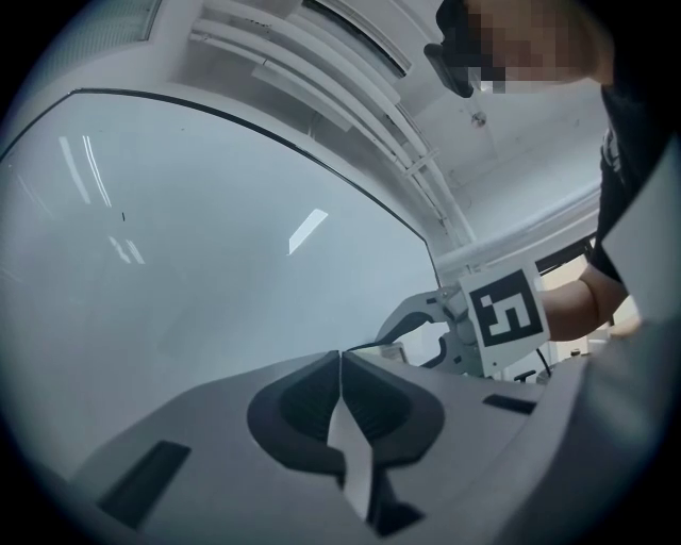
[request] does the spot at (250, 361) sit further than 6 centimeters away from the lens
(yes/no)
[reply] Yes.
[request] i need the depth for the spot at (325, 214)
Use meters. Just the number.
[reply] 0.270
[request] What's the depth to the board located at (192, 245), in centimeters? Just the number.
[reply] 12.1
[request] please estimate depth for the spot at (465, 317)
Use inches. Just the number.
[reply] 5.5
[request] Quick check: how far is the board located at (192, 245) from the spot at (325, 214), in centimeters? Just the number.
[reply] 20.3
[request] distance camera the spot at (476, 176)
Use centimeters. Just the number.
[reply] 185.1
